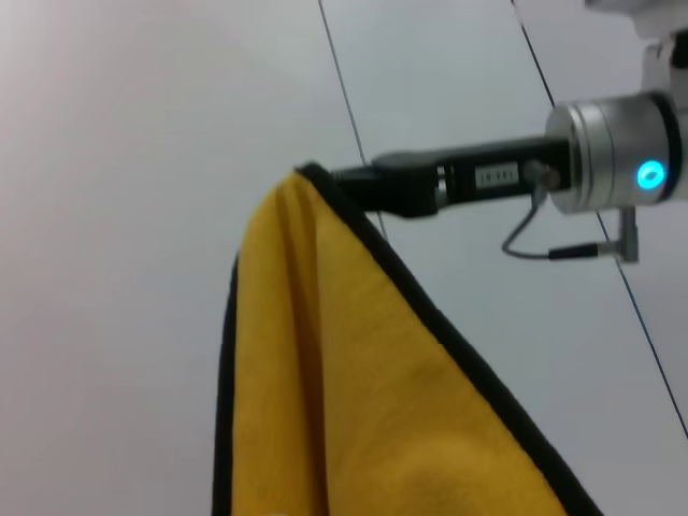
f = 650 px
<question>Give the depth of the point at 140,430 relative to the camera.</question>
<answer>Approximately 47.1 centimeters</answer>
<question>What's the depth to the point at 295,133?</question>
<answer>Approximately 63.6 centimeters</answer>
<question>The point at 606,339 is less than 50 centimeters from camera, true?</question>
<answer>No</answer>
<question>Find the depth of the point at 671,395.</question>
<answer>Approximately 76.7 centimeters</answer>
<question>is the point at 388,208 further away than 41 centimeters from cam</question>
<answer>No</answer>
